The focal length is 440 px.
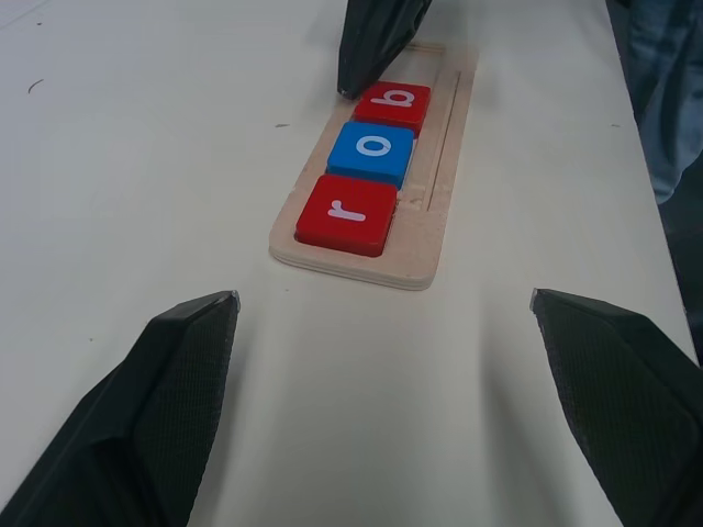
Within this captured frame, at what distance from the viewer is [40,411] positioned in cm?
12.2

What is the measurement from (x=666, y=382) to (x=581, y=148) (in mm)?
158

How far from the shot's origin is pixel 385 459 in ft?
0.374

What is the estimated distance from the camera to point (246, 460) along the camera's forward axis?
0.114m

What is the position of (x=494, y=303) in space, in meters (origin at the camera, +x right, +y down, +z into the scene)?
(0.047, 0.013, 0.143)

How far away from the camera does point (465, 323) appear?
0.454 feet

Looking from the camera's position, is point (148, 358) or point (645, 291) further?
point (645, 291)

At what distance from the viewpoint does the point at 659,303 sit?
0.473 ft

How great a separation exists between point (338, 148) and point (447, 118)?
0.199 feet

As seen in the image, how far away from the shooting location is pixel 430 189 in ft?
0.562

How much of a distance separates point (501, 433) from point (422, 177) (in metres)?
0.101

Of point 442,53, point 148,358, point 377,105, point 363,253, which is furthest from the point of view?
point 442,53

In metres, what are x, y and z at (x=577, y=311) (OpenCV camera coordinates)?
(0.045, 0.009, 0.086)

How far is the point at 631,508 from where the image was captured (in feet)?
0.230

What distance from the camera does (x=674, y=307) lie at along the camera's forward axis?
0.470ft

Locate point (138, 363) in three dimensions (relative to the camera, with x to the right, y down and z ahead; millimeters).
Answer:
(-33, 16, 68)

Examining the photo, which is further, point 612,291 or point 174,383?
point 612,291

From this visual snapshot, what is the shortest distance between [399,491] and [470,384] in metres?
0.036

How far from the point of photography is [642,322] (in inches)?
2.98

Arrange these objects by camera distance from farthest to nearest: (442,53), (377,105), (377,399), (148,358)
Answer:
(442,53) → (377,105) → (377,399) → (148,358)

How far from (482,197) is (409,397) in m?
0.090

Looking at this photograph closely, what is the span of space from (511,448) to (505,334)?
0.035m

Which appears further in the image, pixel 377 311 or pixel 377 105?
pixel 377 105
